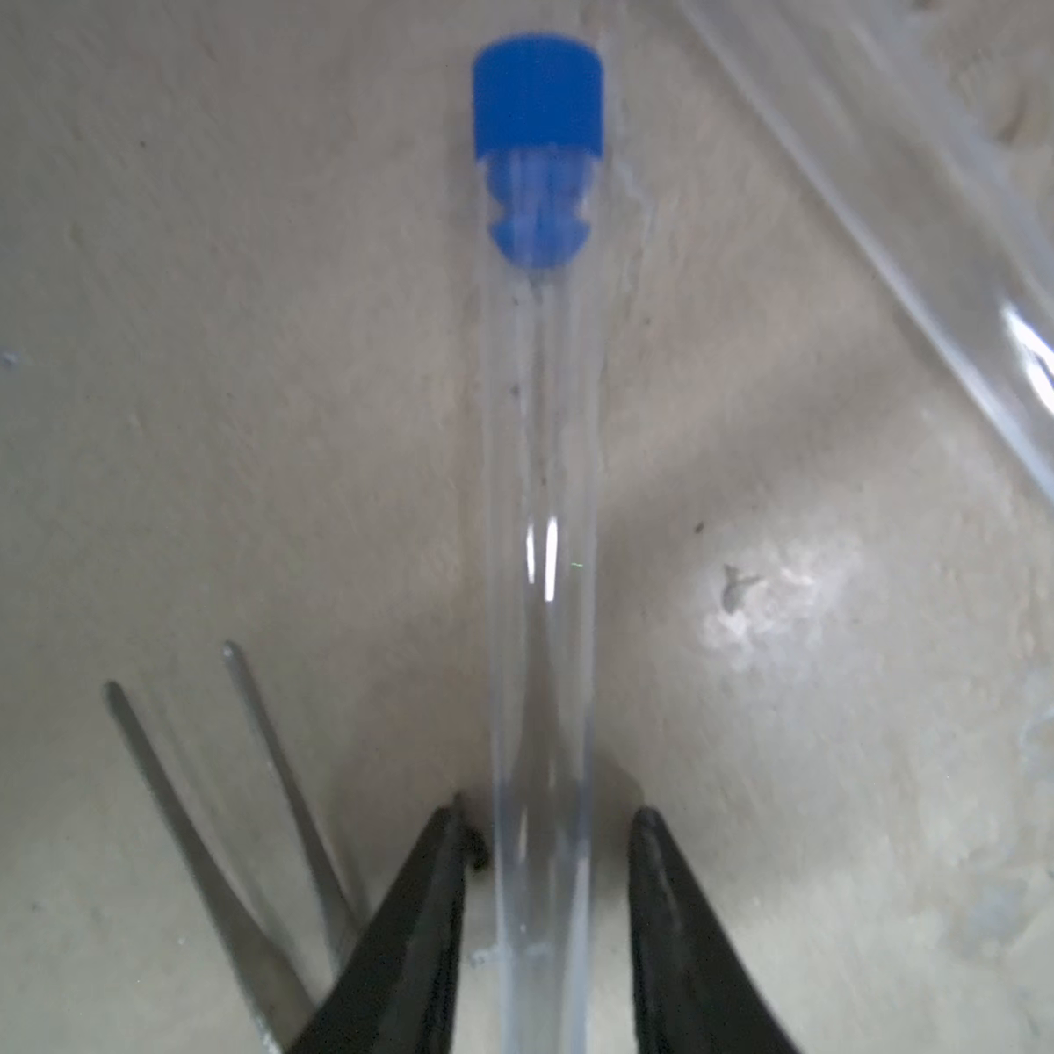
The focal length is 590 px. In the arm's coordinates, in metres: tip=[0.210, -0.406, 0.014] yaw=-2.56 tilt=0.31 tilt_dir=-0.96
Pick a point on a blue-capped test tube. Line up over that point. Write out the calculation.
Blue-capped test tube: at (551, 517)
Going straight down, the gripper lands at: (545, 843)
Offset right in the picture ≈ 0.001 m
Offset up in the picture ≈ 0.050 m
Picture right, in the arm's axes = (cos(yaw), sin(yaw)) = (cos(-2.56), sin(-2.56)) = (-0.836, -0.549)
Picture up, in the arm's axes = (-sin(yaw), cos(yaw)) = (0.549, -0.836)
Move = offset right × picture right + offset up × picture up = 0.001 × (-0.836, -0.549) + 0.050 × (0.549, -0.836) = (0.027, -0.042) m
Goal = tip + move = (0.210, -0.406) + (0.027, -0.042) = (0.237, -0.448) m
Length of the move = √(0.027² + (-0.042)²) = 0.050 m
Lined up before moving (within 0.02 m)? 0.050 ≥ 0.02, so no
